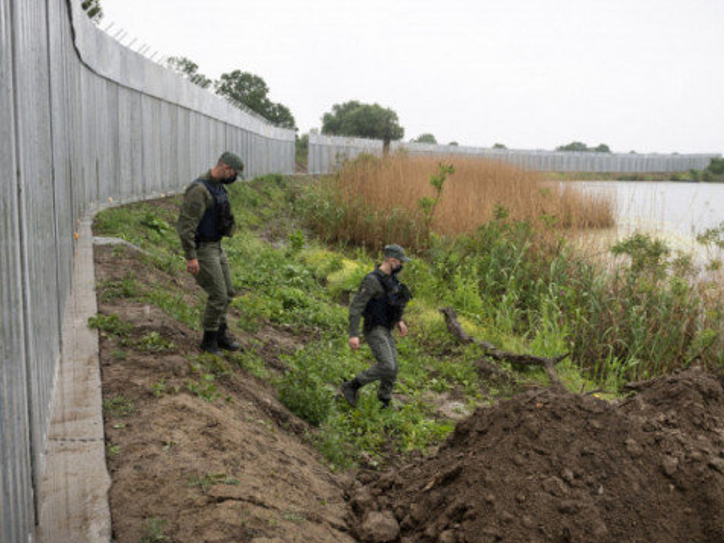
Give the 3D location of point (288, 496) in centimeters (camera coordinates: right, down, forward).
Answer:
(-36, 112, 367)

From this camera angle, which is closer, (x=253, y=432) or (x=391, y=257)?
(x=253, y=432)

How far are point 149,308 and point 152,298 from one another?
35 cm

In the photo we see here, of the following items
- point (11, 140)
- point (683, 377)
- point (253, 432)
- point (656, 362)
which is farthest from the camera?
point (656, 362)

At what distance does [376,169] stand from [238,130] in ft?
36.8

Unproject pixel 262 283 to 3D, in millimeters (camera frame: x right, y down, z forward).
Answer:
(-1289, 158, 9609)

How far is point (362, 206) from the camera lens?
1512 centimetres

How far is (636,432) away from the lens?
4.25 m

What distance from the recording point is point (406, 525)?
3950mm

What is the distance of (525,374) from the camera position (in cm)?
763

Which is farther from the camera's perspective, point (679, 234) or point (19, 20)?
point (679, 234)

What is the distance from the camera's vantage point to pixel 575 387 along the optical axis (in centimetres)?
743

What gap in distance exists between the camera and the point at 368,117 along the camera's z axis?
233ft

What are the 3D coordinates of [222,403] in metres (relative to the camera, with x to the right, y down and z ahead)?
(-0.87, 0.83, 4.67)

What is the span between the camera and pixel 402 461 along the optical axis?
522 centimetres

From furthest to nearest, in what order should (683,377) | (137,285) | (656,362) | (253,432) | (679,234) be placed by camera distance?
(679,234), (656,362), (137,285), (683,377), (253,432)

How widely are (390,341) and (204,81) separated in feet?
159

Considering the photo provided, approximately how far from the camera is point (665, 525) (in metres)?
3.74

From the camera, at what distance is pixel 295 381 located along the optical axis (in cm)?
558

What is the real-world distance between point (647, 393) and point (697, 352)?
2452mm

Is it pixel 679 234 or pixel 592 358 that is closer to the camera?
pixel 592 358

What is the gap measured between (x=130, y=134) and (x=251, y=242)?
3.02 m

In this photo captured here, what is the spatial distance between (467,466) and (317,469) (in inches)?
38.8
